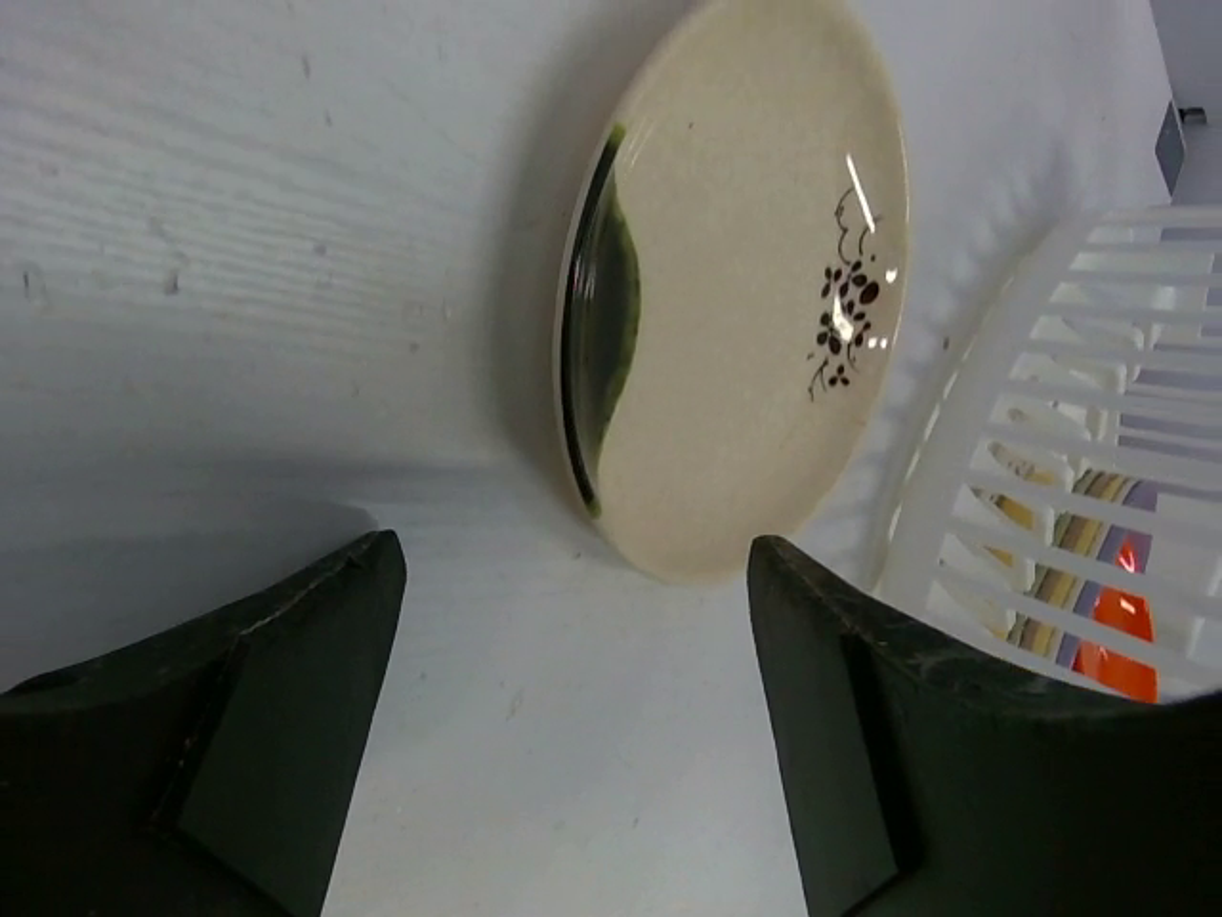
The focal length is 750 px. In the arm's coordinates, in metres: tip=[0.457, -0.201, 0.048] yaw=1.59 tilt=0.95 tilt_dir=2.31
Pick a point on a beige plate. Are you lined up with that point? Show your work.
Beige plate: at (732, 291)
Where the gripper would land if it went straight down: (485, 514)
Error right in the image ~ 0.081 m
Error up in the image ~ 0.043 m
Image right, in the arm's axes = (cos(yaw), sin(yaw)) = (cos(1.59), sin(1.59)) = (-0.019, 1.000)
Image up, in the arm's axes = (-sin(yaw), cos(yaw)) = (-1.000, -0.019)
Move = error right * image right + error up * image up = 0.081 * (-0.019, 1.000) + 0.043 * (-1.000, -0.019) = (-0.045, 0.080) m
Goal = tip + move = (0.457, -0.201) + (-0.045, 0.080) = (0.412, -0.121) m
Length of the move = sqrt((-0.045)**2 + 0.080**2) = 0.092 m
Lined up (within 0.02 m)? 0.092 >= 0.02, so no
